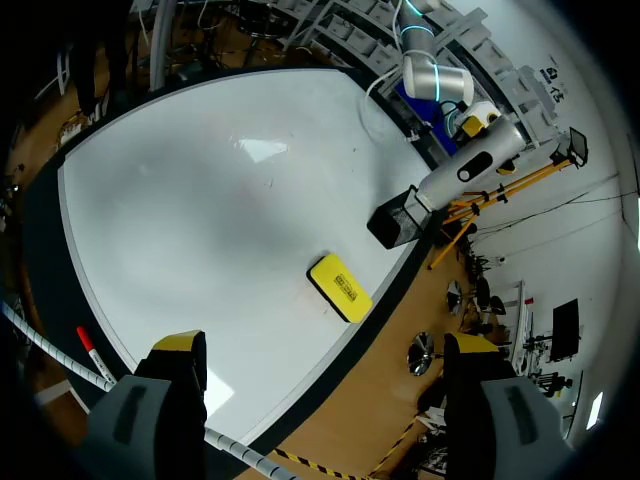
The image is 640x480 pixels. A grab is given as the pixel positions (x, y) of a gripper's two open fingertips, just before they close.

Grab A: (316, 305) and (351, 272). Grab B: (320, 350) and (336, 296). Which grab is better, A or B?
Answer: A

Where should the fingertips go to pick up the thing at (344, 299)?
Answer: [[322, 313], [360, 283]]

